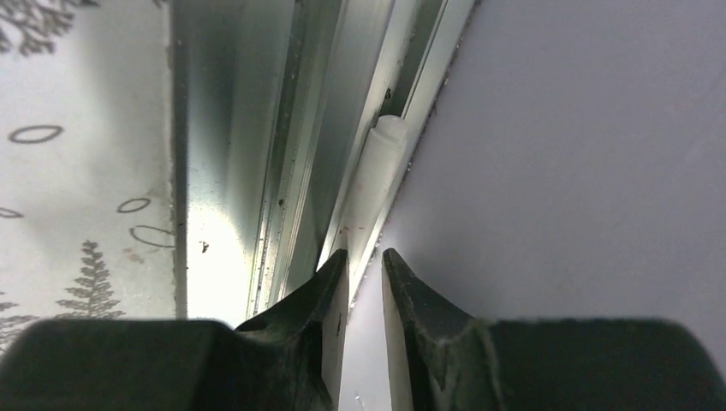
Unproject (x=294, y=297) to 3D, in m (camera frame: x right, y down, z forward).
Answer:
(-0.018, 0.022, 0.093)

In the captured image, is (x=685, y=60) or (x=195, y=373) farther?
(x=685, y=60)

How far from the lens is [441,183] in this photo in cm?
12.3

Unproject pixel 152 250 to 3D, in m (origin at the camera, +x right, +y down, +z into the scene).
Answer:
(-0.039, 0.007, 0.067)

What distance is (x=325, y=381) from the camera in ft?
0.281

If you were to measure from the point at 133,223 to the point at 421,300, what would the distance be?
0.063 metres

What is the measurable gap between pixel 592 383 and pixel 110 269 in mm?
74

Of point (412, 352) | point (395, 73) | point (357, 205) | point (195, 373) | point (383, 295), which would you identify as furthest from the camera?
point (383, 295)

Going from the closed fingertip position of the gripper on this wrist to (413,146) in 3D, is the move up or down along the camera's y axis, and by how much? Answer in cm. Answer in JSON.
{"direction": "up", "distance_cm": 4.1}

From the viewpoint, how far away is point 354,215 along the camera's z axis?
0.437ft

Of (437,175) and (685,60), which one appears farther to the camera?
(437,175)

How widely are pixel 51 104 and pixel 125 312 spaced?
0.148 feet

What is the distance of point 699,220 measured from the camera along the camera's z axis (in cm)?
6.7

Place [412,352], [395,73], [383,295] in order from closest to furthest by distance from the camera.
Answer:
[412,352] → [395,73] → [383,295]

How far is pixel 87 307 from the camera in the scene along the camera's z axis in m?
0.070

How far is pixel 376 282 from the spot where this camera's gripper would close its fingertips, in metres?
0.022

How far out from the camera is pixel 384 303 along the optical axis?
14.5cm

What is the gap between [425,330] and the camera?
0.066 meters

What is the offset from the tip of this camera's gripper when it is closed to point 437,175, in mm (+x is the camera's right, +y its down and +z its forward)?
(25, -30, -25)

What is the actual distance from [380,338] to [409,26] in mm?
128

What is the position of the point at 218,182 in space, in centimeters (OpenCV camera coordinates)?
(-3.2, -0.6, 8.0)

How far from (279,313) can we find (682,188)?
84 millimetres

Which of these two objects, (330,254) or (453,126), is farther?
(330,254)

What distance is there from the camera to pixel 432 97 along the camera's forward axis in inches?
4.76

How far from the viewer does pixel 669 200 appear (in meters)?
0.070

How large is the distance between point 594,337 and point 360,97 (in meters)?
0.088

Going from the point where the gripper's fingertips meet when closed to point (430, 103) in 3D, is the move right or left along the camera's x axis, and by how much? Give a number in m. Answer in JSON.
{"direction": "right", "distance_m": 0.022}
